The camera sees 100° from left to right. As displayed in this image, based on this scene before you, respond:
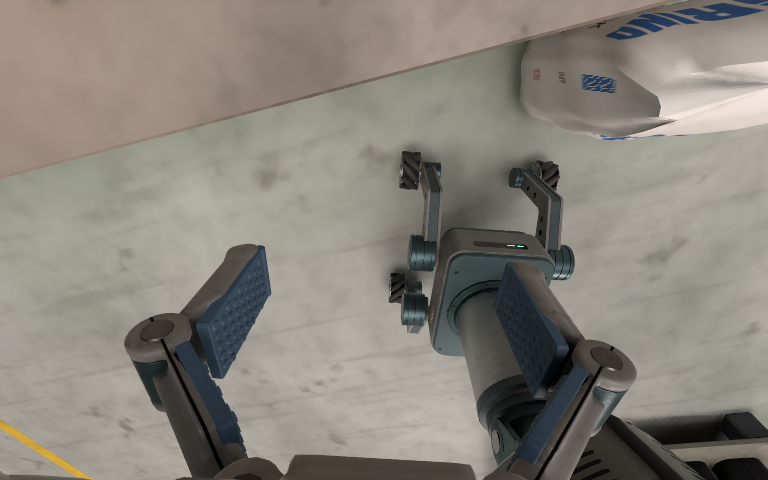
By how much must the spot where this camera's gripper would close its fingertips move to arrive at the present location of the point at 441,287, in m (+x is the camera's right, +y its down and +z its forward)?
(0.133, 0.095, 0.614)

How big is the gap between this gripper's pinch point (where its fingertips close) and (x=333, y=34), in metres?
0.268

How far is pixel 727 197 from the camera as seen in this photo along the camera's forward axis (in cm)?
102.4

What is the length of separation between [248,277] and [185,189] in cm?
112.5

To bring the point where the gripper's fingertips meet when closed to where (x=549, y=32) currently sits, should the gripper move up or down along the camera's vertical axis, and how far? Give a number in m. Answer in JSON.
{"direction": "up", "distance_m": 0.206}

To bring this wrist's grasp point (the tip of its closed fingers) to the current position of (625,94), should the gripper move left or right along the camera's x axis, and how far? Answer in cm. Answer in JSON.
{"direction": "right", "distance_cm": 36.9}

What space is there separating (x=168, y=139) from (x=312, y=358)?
1021 millimetres

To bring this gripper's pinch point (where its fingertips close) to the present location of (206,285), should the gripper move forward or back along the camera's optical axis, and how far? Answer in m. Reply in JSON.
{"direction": "back", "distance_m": 0.030}

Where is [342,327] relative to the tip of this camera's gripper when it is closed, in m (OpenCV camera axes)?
(-0.174, 0.352, 1.216)

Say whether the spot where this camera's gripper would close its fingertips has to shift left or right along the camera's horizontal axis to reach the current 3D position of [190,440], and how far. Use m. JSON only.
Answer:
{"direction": "left", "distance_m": 0.043}

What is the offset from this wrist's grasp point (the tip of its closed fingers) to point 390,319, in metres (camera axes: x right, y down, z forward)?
(0.026, 0.311, 1.187)

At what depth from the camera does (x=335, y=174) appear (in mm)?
1014

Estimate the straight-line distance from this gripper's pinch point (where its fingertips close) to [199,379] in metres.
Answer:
0.076

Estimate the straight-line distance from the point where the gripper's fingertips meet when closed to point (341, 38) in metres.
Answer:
0.266

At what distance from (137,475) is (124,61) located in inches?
108.31

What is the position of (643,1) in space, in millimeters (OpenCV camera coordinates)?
(228, -209, 283)

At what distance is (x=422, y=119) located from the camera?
92.5 cm

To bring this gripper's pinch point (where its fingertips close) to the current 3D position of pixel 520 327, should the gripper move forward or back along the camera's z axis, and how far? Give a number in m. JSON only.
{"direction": "back", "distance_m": 0.021}

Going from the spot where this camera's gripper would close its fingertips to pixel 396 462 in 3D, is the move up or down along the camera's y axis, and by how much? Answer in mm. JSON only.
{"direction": "down", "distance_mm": 23}

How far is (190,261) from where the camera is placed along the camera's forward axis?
1.196 meters
